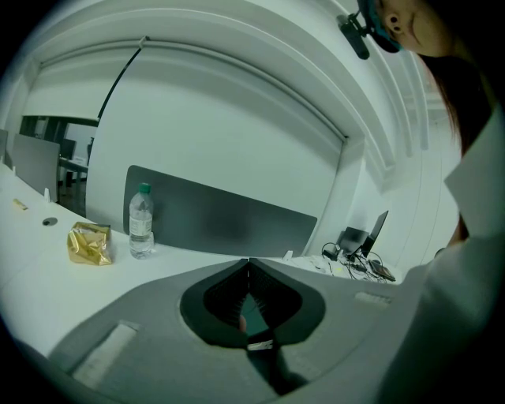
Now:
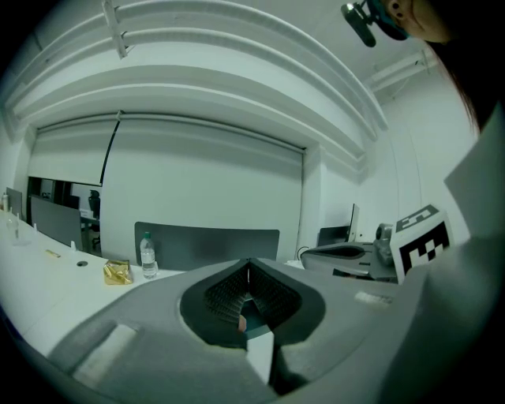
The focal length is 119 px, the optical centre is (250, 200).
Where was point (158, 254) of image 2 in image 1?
[156, 221]
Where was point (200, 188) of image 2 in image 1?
[229, 143]
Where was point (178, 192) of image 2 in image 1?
[199, 140]
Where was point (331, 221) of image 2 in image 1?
[354, 222]
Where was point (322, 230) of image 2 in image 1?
[347, 228]
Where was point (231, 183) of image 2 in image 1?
[268, 147]
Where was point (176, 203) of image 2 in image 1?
[192, 154]
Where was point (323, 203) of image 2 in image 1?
[354, 200]
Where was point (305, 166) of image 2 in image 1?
[343, 156]
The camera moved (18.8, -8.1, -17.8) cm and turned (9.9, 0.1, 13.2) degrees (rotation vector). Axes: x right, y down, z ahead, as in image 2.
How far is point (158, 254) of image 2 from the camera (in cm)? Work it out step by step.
Match in image 1: (156, 221)
Lens distortion: too large to triangulate
Depth by eye ≈ 48.5 cm
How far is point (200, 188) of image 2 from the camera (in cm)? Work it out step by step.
Match in image 1: (229, 143)
Lens distortion: small
Without the rotation = (229, 143) rotated by (-9.9, -0.1, -13.2) degrees = (221, 172)
Disparity in x = 221 − 200 = 21 px
Pixels from centre = 221 − 250 = -29 px
Depth = (focal length × move right − pixels from centre × move ahead) ÷ disparity = (119 × 18.8 − (-29) × (-17.8)) ÷ 21 = (2237.2 − 516.2) ÷ 21 = 1721 ÷ 21 = 82.0 cm
